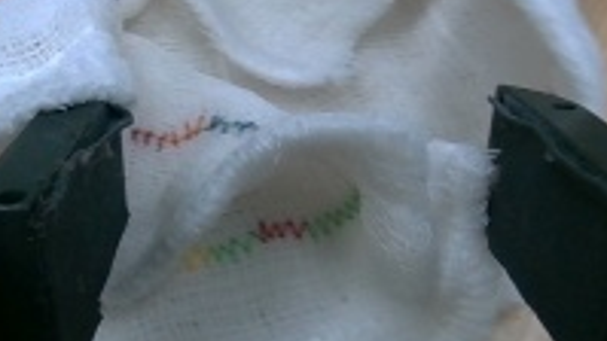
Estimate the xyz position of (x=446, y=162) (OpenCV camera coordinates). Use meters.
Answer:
(0.020, -0.001, 0.094)

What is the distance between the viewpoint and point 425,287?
0.326ft

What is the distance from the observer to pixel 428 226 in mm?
97

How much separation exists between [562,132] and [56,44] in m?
0.067

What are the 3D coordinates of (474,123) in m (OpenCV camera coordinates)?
(0.028, -0.008, 0.112)

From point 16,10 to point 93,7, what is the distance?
11mm

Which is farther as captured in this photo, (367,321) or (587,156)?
(367,321)

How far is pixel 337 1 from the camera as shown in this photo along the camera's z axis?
0.120 m

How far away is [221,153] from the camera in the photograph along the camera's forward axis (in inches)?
3.85

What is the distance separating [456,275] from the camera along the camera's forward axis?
0.099 metres

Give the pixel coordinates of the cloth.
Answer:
(285, 92)

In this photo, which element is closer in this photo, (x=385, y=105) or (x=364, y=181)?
(x=364, y=181)

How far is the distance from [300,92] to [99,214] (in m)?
0.047

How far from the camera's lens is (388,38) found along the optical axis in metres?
0.120

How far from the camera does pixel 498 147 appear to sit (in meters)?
0.094

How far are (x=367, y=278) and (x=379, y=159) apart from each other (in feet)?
0.060

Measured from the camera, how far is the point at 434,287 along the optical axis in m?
0.099
